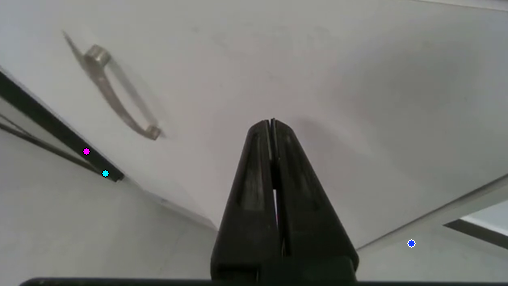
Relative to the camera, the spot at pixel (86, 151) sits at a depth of 787 mm.
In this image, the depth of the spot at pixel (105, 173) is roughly 909 mm.
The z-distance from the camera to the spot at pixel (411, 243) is 882 mm.
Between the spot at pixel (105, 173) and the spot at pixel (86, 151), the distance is 146 mm.
